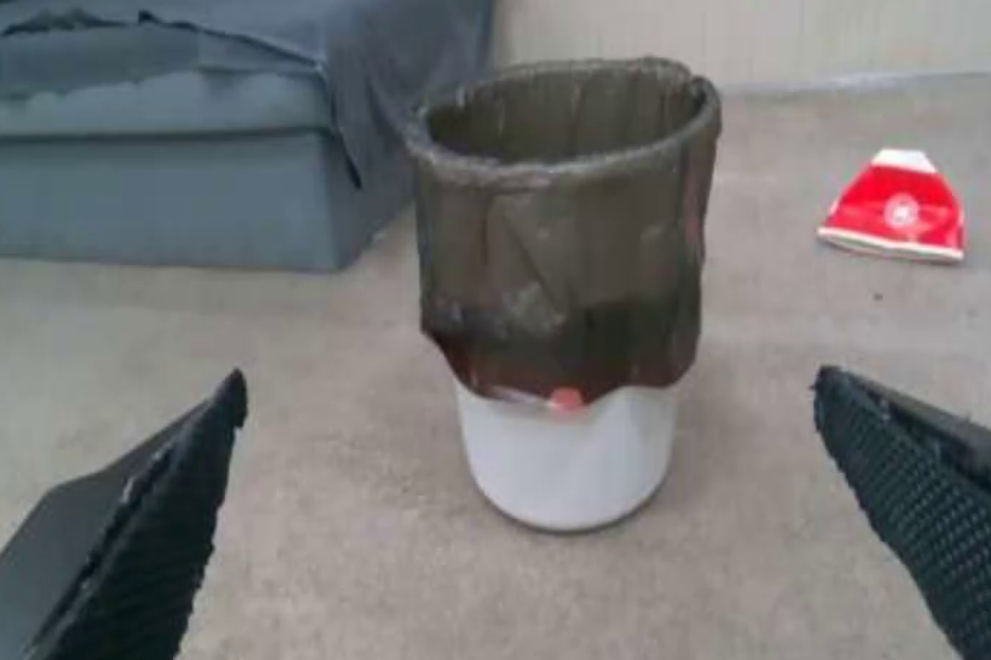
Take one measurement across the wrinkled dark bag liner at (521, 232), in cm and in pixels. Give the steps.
Physical span ≈ 19.9 cm
Opposite edges: (418, 235), (702, 228)
Span in pixels = √((702 − 418)² + (235 − 228)²) = 284 px
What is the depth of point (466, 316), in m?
0.47
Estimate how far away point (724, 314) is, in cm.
79.4
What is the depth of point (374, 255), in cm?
108.2
